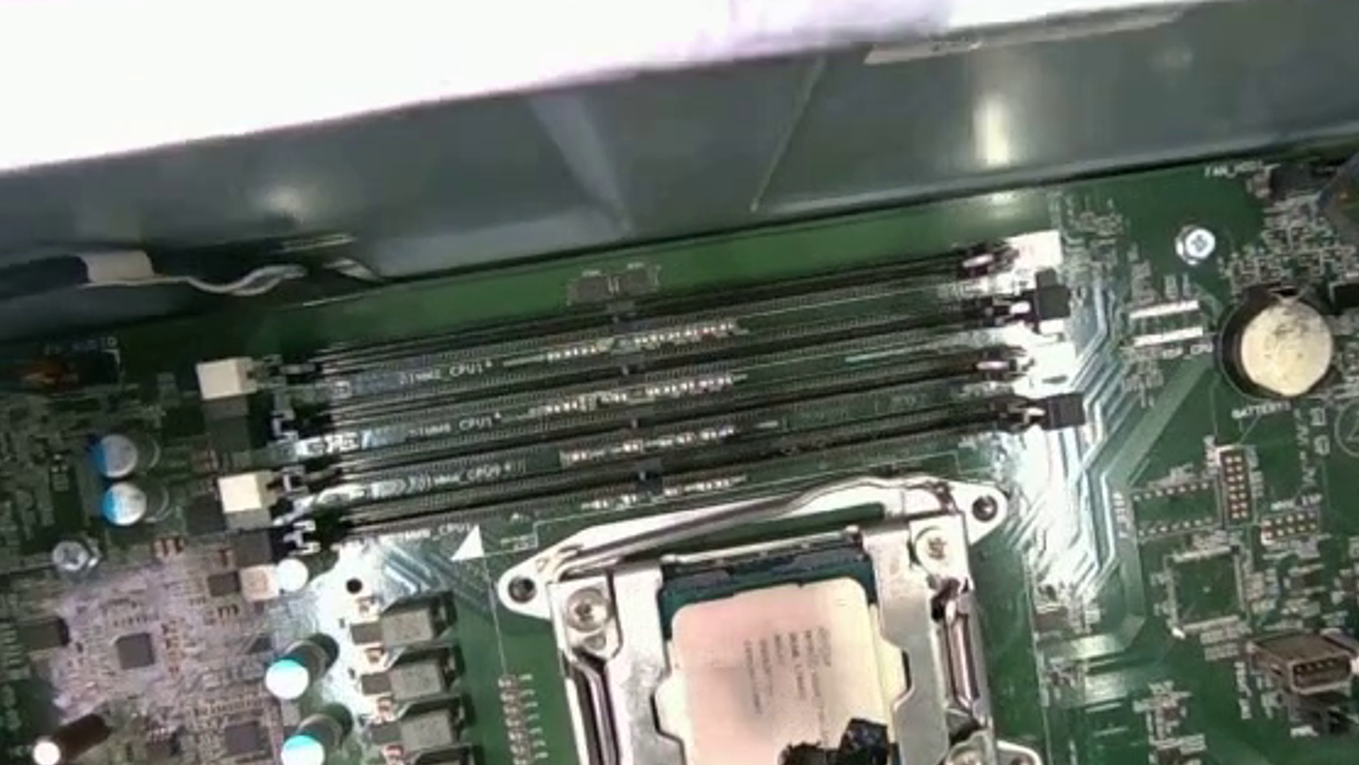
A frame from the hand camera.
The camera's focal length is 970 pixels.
Which has less clearance from the photo's bottom edge, the round coin battery at pixel (1269, 343) or the cpu? Answer: the cpu
If you traced a finger across the picture starting from its right side, would it hit the cpu after the round coin battery at pixel (1269, 343)? Answer: yes
From the camera's view, would pushing the round coin battery at pixel (1269, 343) on its left side make it slide toward the cpu? Answer: no
